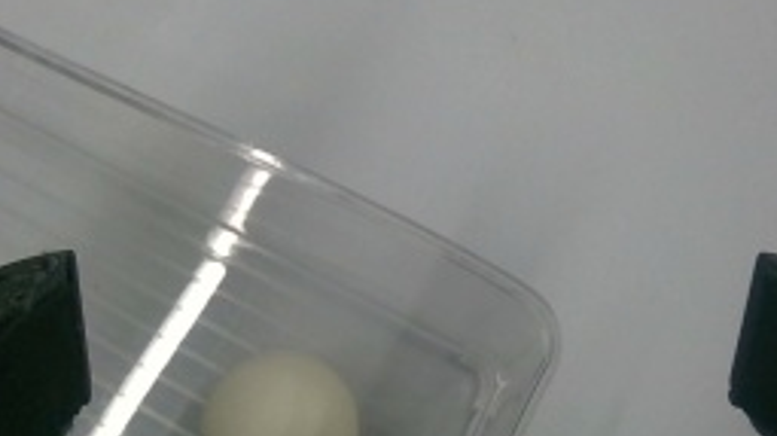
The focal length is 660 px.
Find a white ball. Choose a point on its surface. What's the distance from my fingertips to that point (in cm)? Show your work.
Where the fingertips would meet: at (406, 276), depth: about 11.4 cm
White ball: at (281, 419), depth: about 18.8 cm
Ahead = object depth - fingertip depth = 18.8 - 11.4 = 7.4 cm
Right of the fingertips: about -2.9 cm
Down from the fingertips: about 4.6 cm
Distance = sqrt(ahead^2 + right^2 + down^2) = sqrt(7.4^2 + (-2.9)^2 + 4.6^2) = 9.2 cm
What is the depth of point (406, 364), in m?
0.20
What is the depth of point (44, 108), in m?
0.24
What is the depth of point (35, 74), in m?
0.25
